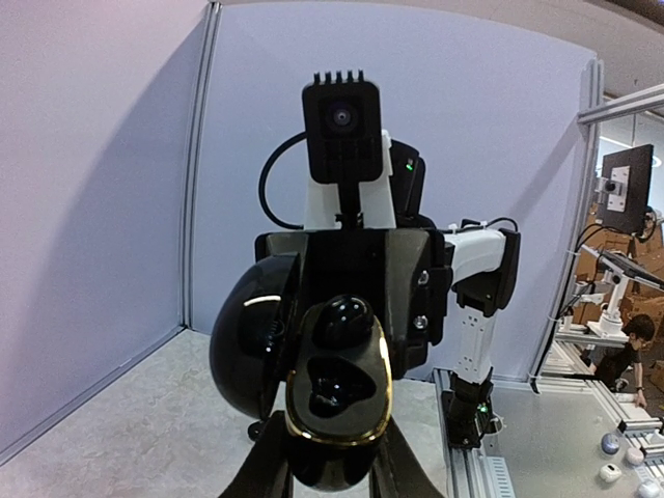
distance camera the surface at (211, 154)
Write numbers in words.
Ninety-one centimetres.

Need the farther of the surface at (249, 469) and the surface at (452, 34) from the camera.
The surface at (452, 34).

The surface at (268, 154): how much farther than the surface at (109, 266)? Write numbers in words.
Twenty-two centimetres.

